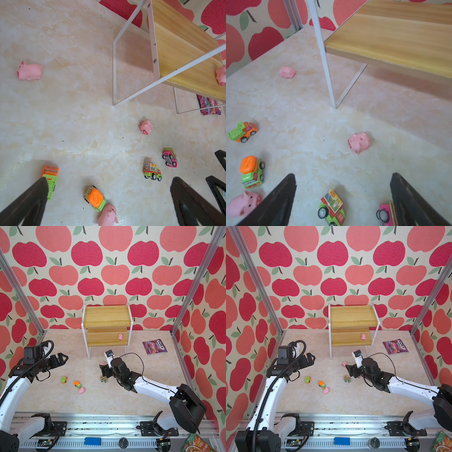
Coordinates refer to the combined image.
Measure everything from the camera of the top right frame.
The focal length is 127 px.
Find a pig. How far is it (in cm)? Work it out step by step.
Location: (359, 144)
Edges: (350, 147), (369, 136)
Size in the image = √((369 − 350)² + (147 − 136)²) = 22 px
True size ≈ 4.5 cm
Depth = focal length × true size ÷ size in the image = 127 × 4.5 ÷ 22 = 26.0 cm
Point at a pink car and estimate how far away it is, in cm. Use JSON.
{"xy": [385, 214], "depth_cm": 18.2}
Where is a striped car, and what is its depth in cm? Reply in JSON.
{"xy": [332, 207], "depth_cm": 19.4}
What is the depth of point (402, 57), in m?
0.168
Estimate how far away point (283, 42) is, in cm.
57.4
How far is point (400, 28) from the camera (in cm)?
21.0
